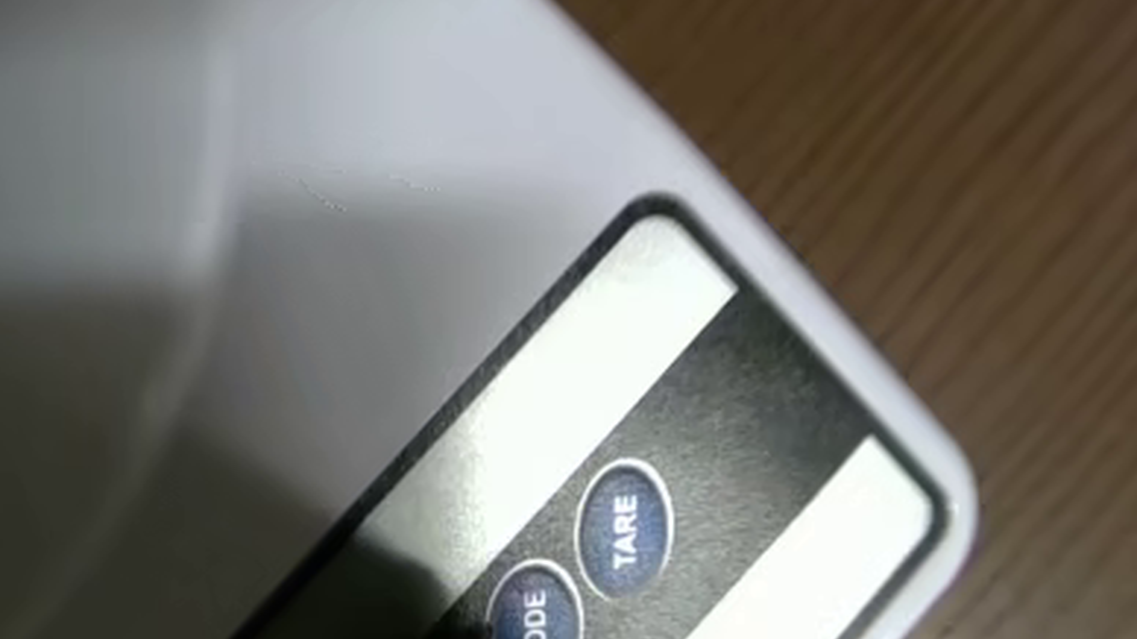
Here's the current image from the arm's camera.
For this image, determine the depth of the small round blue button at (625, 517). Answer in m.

0.103

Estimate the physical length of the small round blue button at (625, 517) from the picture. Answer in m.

0.015

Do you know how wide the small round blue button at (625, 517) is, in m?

0.011

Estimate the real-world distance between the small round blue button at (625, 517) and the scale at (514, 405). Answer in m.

0.018

